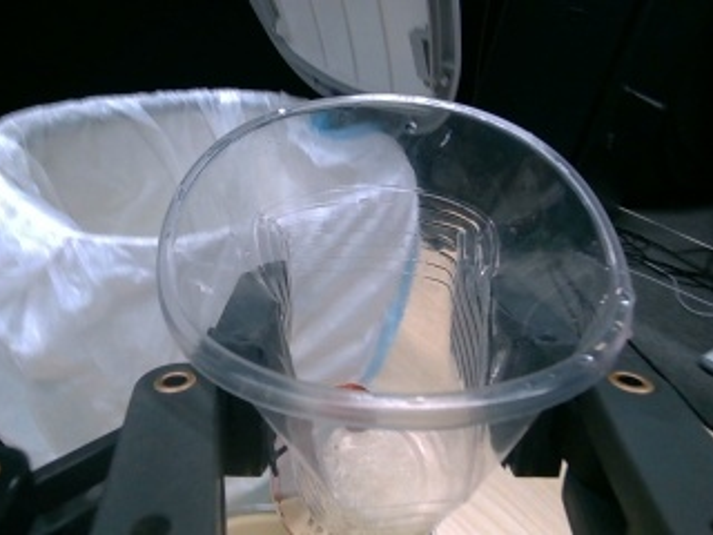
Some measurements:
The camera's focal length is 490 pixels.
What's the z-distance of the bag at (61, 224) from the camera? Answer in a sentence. Relative to the camera, the bag at (61, 224) sits at a depth of 0.18 m.
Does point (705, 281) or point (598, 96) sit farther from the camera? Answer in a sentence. Between point (705, 281) and point (598, 96), the one lying at greater depth is point (705, 281).
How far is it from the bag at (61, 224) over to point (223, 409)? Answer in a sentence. From the bag at (61, 224) to point (223, 409) it is 0.15 m.
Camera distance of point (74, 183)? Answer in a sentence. Judging by eye, point (74, 183) is 0.30 m from the camera.
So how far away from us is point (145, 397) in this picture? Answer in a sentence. Seen from the camera, point (145, 397) lies at a depth of 0.07 m.
